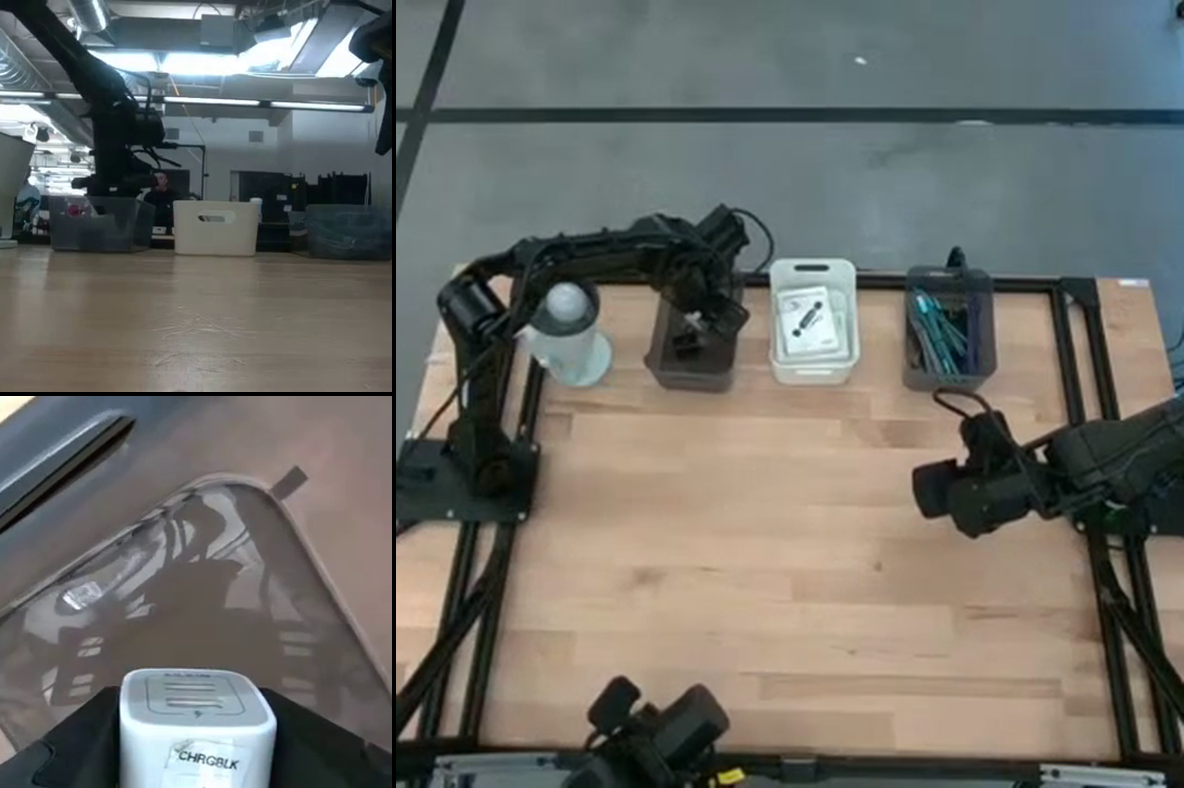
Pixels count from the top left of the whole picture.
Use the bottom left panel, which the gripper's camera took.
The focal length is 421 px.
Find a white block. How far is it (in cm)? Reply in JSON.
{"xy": [197, 752], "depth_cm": 7.9}
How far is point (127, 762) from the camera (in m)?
0.08
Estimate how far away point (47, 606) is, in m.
0.14
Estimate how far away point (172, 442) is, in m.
0.13
